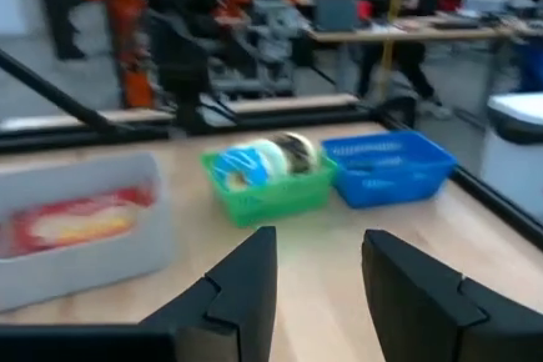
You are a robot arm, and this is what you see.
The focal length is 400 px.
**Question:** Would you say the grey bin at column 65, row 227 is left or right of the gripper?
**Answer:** left

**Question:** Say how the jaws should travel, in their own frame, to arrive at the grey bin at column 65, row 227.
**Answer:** left 22.6 centimeters / down 13.6 centimeters / forward 26.1 centimeters

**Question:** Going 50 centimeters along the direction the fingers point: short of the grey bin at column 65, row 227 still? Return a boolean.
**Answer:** false

